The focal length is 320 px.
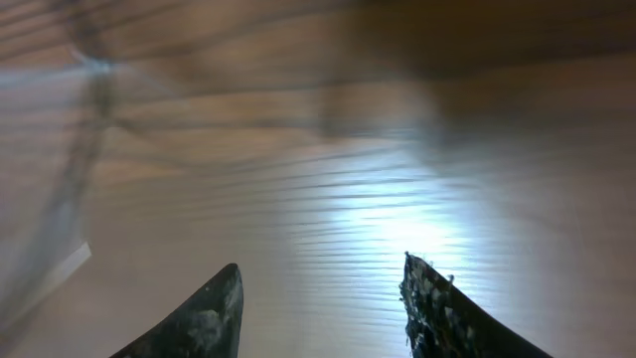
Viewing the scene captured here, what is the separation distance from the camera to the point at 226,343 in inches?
3.35

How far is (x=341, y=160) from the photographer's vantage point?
12.9 cm

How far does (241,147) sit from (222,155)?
1.2 centimetres

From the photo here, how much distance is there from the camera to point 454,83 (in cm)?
10.5

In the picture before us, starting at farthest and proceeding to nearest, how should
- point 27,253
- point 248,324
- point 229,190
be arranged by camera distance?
point 27,253, point 248,324, point 229,190

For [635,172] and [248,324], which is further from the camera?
[248,324]

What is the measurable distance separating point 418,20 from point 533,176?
0.213 ft

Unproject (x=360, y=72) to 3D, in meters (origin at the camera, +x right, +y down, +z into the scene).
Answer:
(0.016, -0.037, 0.113)

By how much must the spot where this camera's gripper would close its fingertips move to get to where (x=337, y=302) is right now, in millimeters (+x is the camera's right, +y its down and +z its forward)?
(11, 28, 67)

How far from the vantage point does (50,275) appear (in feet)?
0.793

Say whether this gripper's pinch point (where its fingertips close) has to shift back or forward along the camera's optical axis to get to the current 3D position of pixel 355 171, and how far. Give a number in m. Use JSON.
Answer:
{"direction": "forward", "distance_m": 0.034}

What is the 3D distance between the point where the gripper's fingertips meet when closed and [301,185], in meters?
0.055

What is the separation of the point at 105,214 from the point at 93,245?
3.4cm

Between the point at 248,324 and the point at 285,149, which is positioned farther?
the point at 248,324

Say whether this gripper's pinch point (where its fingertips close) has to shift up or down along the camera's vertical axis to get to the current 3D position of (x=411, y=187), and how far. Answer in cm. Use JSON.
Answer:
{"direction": "up", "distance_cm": 3.1}

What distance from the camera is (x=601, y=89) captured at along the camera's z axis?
0.308 feet

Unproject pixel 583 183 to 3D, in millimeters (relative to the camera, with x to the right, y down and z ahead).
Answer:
(89, 2, 105)

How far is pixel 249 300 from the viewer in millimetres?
181

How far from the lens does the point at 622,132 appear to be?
0.097m

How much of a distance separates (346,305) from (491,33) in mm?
131

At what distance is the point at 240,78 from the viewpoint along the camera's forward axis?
0.418 ft

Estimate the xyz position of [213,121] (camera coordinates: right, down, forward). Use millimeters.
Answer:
(-44, -24, 140)

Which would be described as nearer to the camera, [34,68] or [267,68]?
[267,68]

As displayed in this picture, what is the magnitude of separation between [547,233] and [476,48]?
7.1cm

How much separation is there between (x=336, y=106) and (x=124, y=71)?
9.8 centimetres

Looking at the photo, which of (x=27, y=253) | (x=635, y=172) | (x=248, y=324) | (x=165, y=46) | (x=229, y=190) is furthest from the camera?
(x=27, y=253)

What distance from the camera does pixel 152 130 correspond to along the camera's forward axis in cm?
15.2
